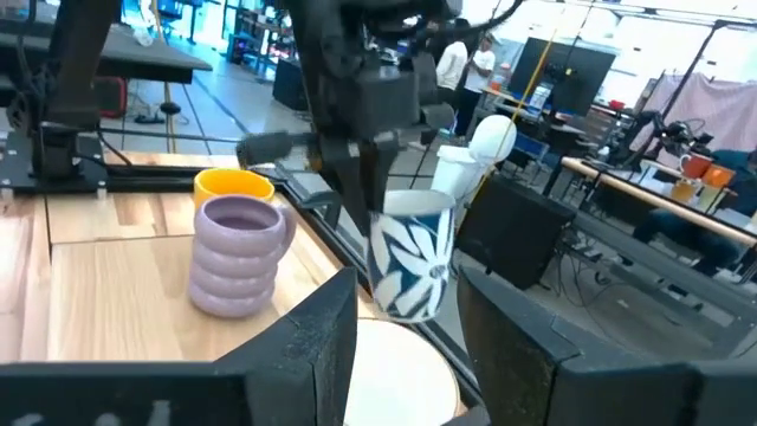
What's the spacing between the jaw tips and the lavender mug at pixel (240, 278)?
298 mm
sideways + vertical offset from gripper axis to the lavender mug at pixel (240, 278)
left: 140 mm, then down: 130 mm
